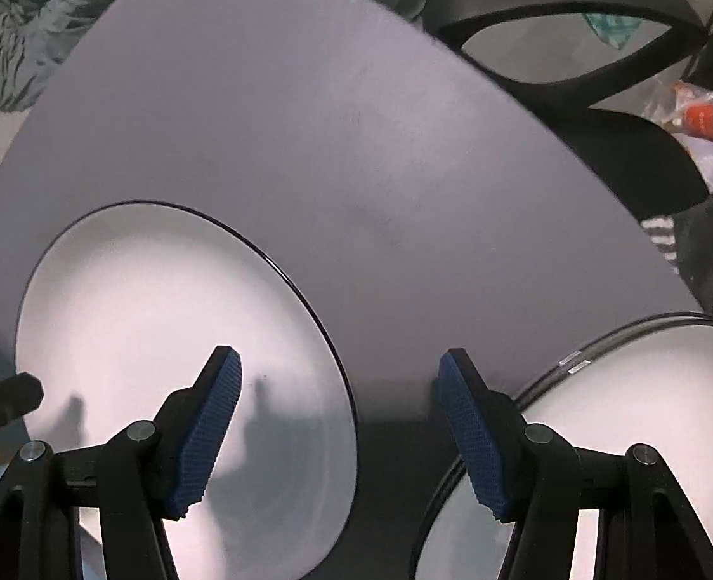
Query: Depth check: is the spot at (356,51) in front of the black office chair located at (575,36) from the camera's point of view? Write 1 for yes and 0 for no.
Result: 1
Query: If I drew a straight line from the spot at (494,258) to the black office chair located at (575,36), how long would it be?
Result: My estimate is 38.9 in.
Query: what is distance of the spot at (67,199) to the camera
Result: It's roughly 6.4 in from the lens.
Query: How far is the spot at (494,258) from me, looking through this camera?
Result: That's 5.5 in.
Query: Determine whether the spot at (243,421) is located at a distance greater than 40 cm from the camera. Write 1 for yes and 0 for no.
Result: 0
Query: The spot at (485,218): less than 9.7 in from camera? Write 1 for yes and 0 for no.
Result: 1
